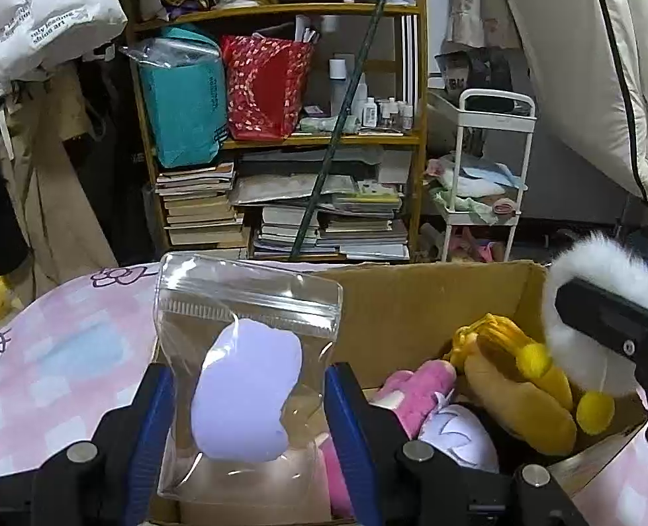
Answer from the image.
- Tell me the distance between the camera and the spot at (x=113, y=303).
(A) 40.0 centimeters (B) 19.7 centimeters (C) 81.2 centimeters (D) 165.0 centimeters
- A
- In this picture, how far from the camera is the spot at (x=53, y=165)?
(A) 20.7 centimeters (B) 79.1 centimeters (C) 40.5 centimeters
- B
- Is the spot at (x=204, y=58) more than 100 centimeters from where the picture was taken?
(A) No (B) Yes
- A
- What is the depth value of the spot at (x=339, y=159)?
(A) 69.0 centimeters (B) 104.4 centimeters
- B
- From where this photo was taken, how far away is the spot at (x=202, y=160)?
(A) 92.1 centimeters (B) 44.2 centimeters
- A
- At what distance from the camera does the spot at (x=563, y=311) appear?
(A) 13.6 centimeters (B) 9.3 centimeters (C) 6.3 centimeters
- A
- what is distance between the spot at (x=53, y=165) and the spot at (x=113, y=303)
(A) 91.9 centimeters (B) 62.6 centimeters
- B
